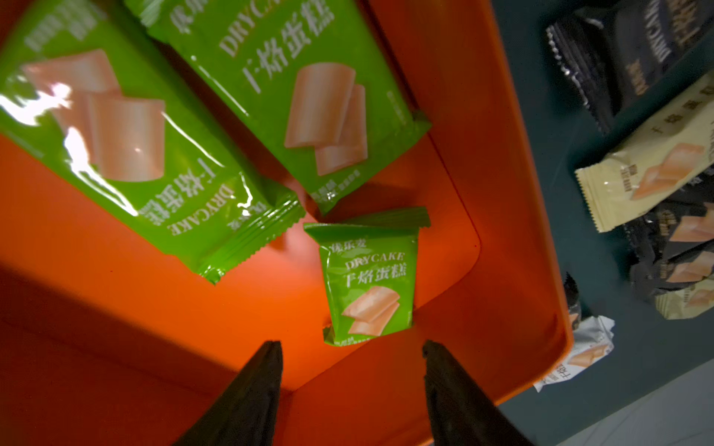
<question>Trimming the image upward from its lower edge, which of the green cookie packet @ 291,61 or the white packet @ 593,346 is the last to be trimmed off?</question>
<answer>the green cookie packet</answer>
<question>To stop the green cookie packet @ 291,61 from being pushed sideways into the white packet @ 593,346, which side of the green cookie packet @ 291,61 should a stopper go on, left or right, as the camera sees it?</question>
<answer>right</answer>
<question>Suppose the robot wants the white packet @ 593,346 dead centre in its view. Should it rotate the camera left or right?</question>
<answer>right</answer>
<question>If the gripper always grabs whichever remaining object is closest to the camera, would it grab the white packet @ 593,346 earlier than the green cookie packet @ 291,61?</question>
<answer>no</answer>
